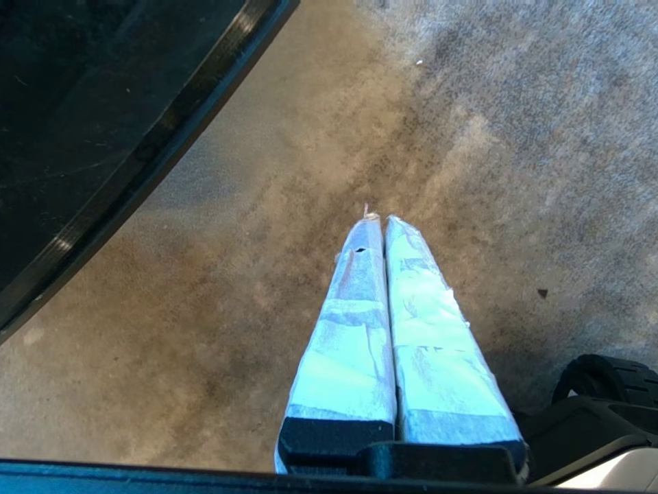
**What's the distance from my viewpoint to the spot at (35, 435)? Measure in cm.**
57.6

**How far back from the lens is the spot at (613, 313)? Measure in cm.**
55.7

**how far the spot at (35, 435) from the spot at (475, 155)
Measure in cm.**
66.1

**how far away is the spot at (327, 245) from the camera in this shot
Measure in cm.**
54.8

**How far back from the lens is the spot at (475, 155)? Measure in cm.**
53.5

